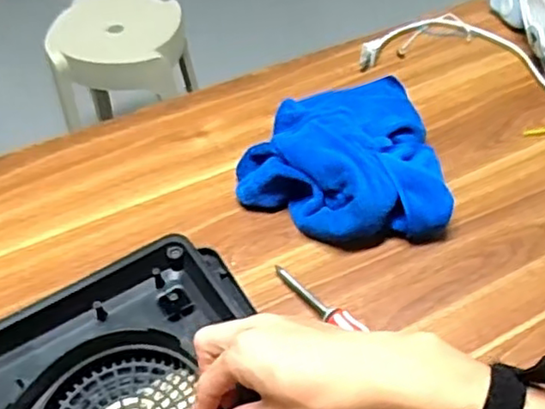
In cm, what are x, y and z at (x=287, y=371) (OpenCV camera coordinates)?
(0.9, 9.5, 36.8)

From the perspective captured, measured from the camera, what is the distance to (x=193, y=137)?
2.324ft

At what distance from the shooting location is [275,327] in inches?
15.32

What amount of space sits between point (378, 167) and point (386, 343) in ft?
0.79

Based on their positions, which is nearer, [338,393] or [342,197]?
[338,393]

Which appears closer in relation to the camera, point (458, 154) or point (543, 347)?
point (543, 347)

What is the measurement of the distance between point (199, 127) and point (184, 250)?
217 mm

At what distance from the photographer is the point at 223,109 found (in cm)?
73.9

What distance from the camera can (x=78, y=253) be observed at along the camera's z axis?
0.60m

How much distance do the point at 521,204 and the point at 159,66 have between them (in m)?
0.90

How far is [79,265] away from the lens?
1.956 ft

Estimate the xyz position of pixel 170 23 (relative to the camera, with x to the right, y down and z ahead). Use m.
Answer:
(-0.211, -0.377, 1.400)

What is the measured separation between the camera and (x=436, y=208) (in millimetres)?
571

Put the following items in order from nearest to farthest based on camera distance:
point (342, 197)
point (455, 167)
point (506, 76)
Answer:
point (342, 197), point (455, 167), point (506, 76)

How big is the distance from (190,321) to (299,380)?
0.552ft

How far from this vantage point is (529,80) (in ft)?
2.50

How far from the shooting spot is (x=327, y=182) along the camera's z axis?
1.892 ft

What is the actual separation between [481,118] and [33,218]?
48.3 cm

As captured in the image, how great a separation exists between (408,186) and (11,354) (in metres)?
0.35

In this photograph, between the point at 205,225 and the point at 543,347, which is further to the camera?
the point at 205,225

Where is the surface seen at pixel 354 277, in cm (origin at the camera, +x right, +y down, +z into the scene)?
(7.2, 6.4, 56.4)

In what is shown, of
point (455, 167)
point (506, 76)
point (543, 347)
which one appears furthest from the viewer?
point (506, 76)

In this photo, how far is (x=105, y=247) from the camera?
1.992ft
